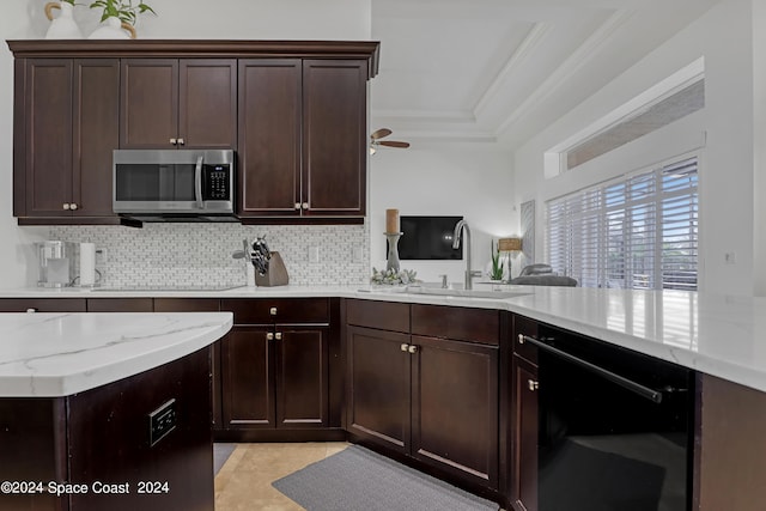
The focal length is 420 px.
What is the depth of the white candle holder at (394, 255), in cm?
280.5
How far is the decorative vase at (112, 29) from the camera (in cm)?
278.7
